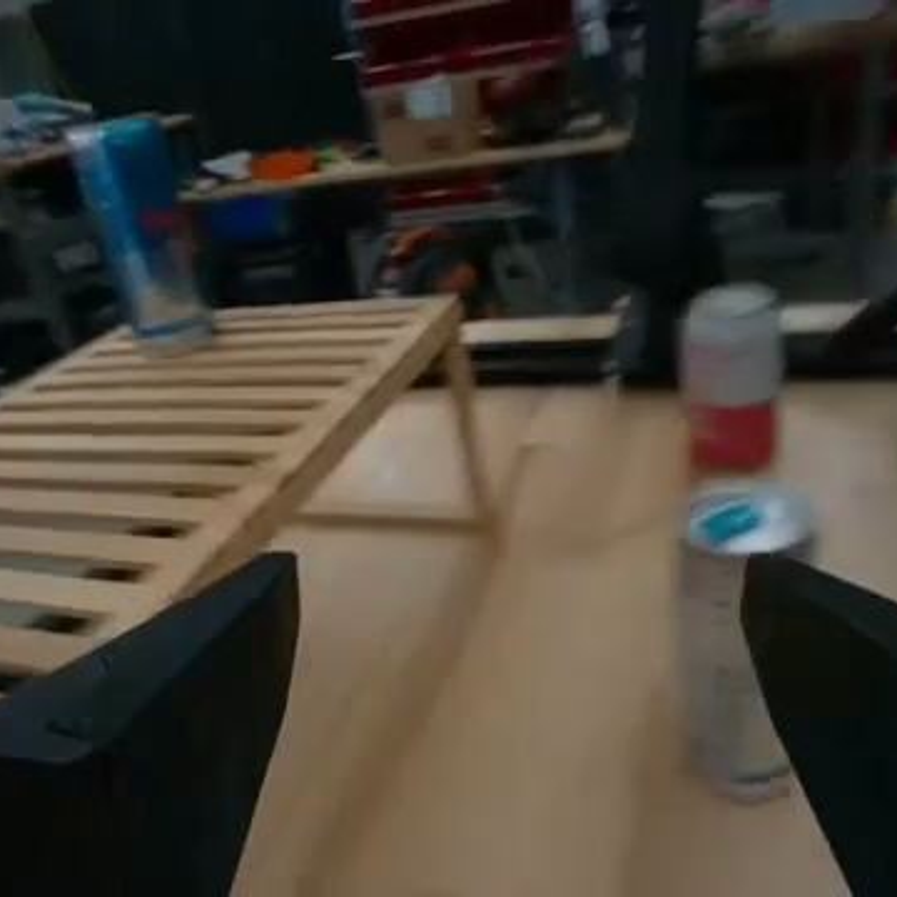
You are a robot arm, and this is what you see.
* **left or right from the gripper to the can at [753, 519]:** Right.
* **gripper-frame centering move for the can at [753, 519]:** Right by 10.4 cm and down by 7.4 cm.
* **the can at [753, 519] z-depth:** 31.2 cm.
